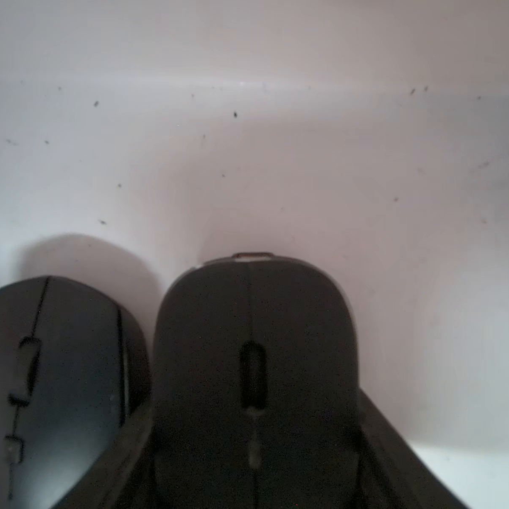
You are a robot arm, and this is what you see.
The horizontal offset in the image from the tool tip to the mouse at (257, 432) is 0.001m to the right.
